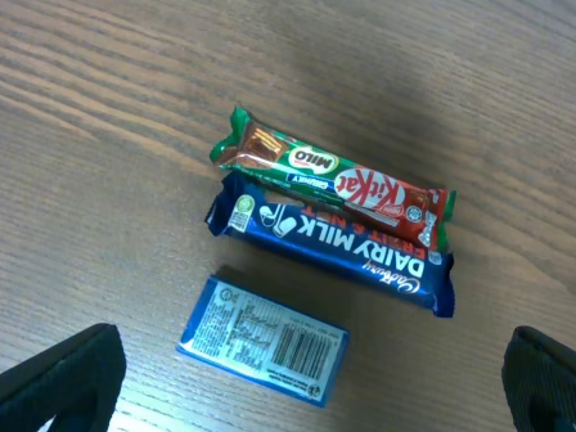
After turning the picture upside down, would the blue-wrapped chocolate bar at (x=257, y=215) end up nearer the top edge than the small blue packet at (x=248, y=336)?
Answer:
no
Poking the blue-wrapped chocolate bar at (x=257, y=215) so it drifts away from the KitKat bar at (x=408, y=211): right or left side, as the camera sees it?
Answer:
right
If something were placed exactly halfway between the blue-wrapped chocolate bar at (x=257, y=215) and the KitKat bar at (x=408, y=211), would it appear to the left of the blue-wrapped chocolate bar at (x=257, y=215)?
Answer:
no
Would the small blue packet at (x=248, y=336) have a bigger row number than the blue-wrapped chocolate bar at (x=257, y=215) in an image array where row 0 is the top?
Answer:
yes
